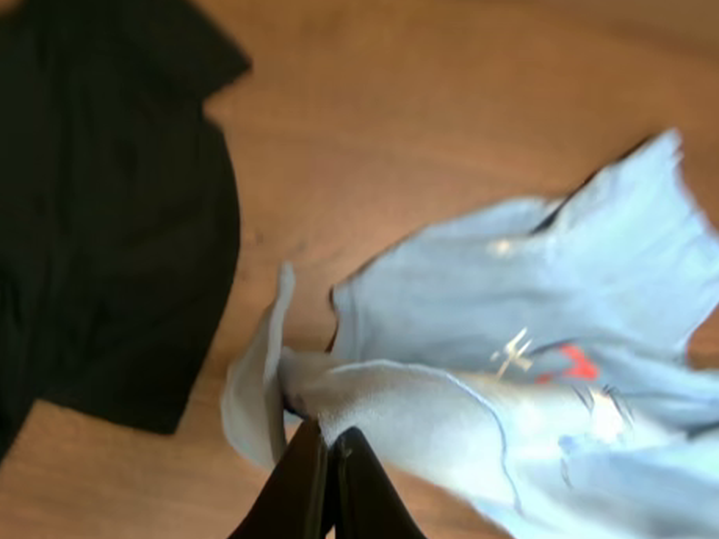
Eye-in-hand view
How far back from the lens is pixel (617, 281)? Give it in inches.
~17.6 in.
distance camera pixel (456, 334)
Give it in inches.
~16.6 in.
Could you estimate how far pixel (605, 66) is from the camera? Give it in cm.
~46.4 cm.
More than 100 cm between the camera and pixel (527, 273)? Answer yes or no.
No.
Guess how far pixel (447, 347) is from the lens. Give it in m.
~0.418 m.
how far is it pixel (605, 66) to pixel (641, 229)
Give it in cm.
~15.0 cm.
